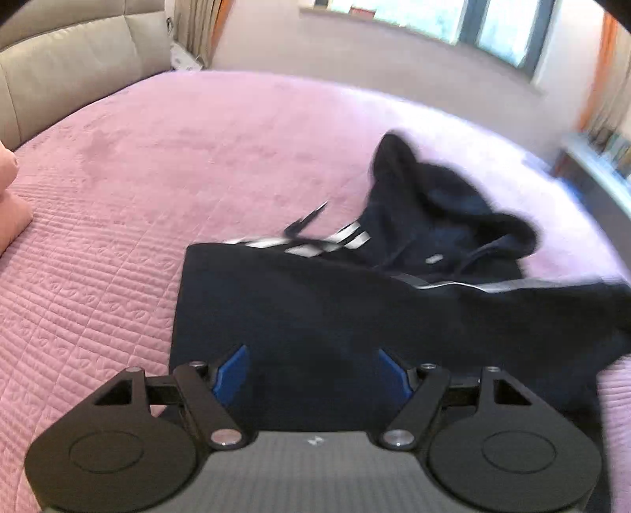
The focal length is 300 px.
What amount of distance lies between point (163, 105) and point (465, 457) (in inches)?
30.31

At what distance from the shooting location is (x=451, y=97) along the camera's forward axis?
1.390 meters

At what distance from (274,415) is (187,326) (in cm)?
7.2

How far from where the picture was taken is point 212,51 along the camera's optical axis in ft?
4.413

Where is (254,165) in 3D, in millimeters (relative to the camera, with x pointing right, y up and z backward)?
(-82, 156, -381)

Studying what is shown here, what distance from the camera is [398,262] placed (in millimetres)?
269

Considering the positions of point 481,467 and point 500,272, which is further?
point 500,272

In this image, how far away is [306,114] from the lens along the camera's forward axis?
22.88 inches

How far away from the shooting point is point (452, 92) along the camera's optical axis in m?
1.366

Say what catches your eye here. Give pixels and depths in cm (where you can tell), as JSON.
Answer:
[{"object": "black hoodie", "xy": [355, 308]}, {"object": "pink pillow", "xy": [10, 197]}, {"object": "pink quilted bed cover", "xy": [118, 205], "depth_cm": 28.4}, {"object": "beige headboard", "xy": [71, 75]}]

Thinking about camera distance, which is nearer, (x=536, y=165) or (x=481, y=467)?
(x=481, y=467)

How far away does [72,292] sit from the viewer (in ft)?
0.652

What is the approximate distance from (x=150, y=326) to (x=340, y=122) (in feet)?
1.882

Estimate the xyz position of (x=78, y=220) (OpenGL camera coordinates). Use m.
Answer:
(-0.275, 0.068, -0.256)

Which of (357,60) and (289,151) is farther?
(357,60)

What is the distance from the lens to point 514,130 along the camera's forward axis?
1411 mm

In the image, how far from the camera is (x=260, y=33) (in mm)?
1276

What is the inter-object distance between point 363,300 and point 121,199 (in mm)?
306
